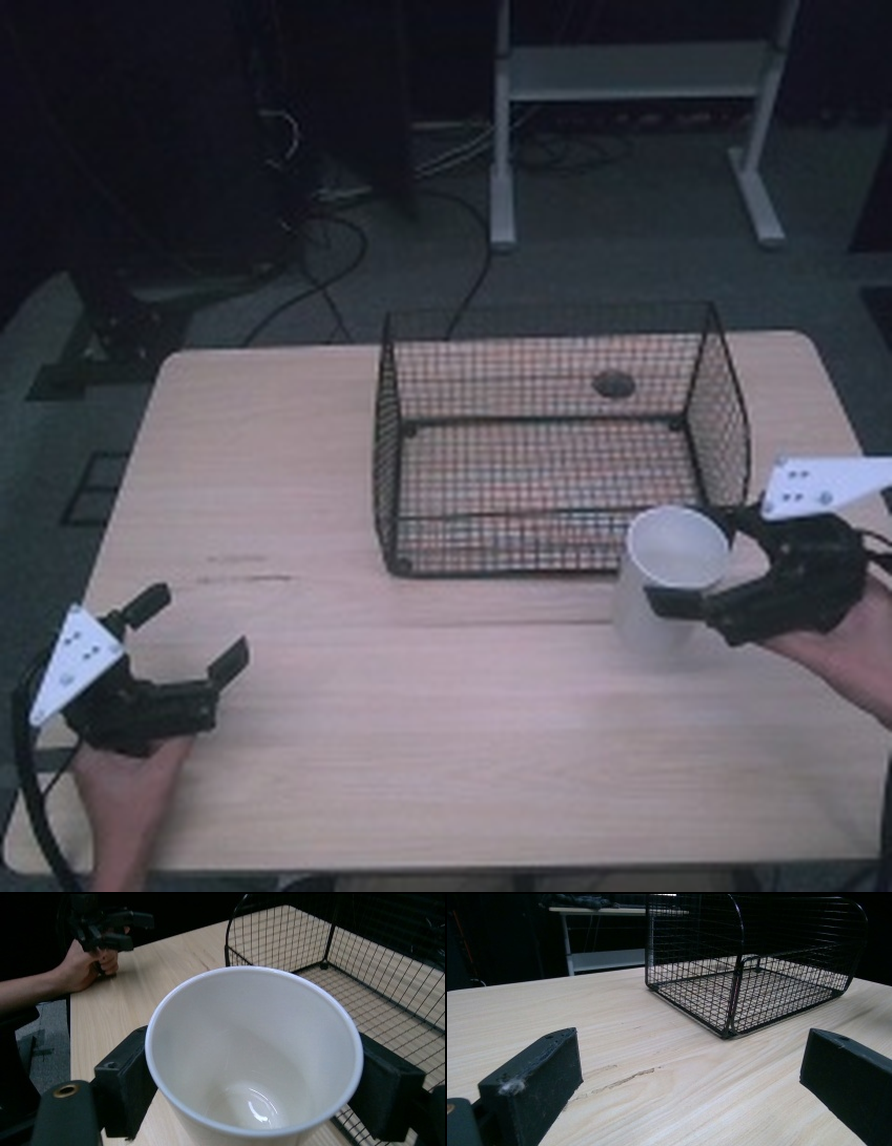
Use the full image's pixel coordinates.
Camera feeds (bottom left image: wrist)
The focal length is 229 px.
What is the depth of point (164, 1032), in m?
0.079
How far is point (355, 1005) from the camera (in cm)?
34.9
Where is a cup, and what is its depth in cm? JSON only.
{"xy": [254, 1052], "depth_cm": 11.7}
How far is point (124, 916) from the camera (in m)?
0.416
